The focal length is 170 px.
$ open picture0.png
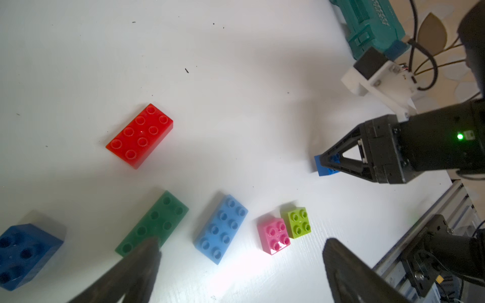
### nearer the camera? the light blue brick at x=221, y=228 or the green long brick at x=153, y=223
The green long brick.

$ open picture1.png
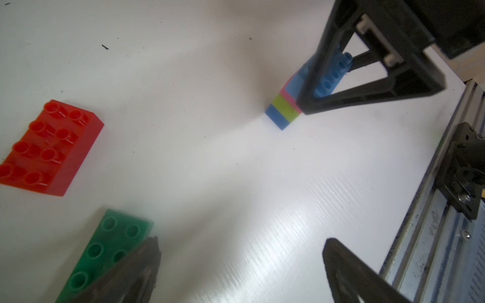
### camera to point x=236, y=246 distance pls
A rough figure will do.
16 cm.

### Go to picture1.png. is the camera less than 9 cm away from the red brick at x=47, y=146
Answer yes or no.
No.

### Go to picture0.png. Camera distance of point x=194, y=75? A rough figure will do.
24 cm.

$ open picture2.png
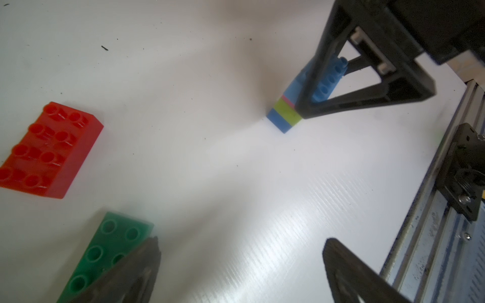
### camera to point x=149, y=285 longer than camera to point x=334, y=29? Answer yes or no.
No.

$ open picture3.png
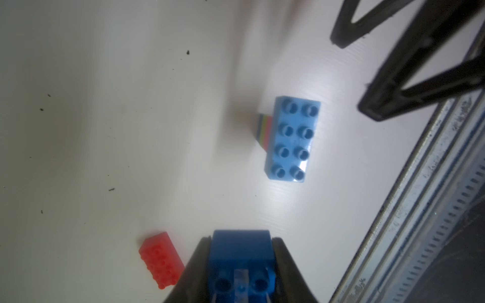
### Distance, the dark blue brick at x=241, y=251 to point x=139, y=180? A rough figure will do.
18 cm.

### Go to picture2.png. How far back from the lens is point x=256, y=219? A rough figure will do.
17 cm.

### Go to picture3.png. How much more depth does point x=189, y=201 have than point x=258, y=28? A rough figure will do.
4 cm.

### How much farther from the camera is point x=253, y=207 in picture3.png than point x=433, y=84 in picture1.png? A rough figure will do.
15 cm.

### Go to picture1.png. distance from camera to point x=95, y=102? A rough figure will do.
16 cm.

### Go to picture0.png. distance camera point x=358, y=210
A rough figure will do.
30 cm.

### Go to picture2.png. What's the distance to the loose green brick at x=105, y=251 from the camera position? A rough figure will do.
11 cm.

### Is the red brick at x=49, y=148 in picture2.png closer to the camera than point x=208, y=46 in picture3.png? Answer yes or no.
Yes.

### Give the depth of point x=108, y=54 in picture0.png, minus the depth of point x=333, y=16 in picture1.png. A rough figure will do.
11 cm.

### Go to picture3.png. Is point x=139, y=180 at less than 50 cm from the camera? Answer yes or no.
Yes.

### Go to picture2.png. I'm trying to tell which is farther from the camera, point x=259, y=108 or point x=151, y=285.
Point x=259, y=108.

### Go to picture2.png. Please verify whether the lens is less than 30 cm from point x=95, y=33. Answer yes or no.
Yes.

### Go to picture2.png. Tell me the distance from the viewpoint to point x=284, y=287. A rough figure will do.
16 cm.

